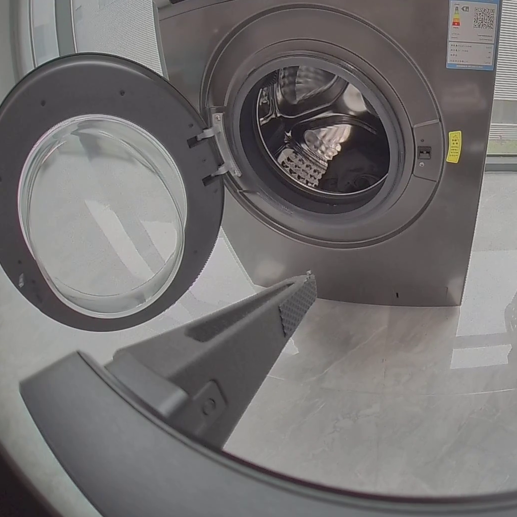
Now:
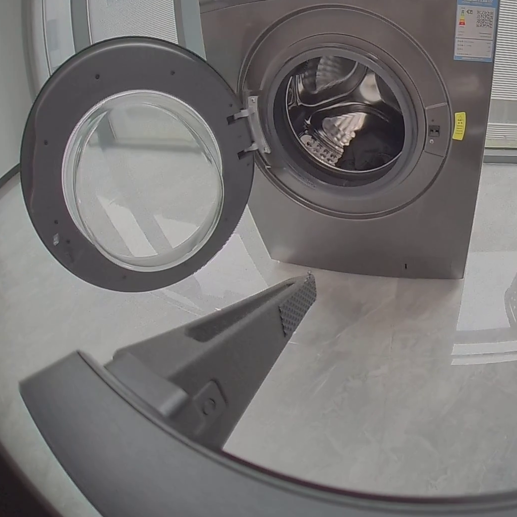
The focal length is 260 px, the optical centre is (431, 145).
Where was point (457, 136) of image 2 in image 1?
[451, 158]
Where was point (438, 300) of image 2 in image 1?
[433, 330]
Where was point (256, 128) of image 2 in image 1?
[224, 149]
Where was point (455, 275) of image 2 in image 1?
[451, 300]
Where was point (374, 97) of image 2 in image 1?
[359, 107]
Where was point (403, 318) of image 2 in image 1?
[396, 350]
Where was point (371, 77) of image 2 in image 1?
[353, 87]
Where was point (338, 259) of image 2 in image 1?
[323, 287]
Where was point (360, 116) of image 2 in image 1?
[345, 128]
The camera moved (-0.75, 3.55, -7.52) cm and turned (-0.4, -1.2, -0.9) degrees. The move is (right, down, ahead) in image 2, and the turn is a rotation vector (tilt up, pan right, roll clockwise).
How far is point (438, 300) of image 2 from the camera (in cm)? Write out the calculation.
In image 1: (433, 330)
Lens distortion: too large to triangulate
Depth ~ 64.5 cm
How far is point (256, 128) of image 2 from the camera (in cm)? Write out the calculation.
In image 1: (224, 149)
Lens distortion: too large to triangulate
Depth ~ 50.2 cm
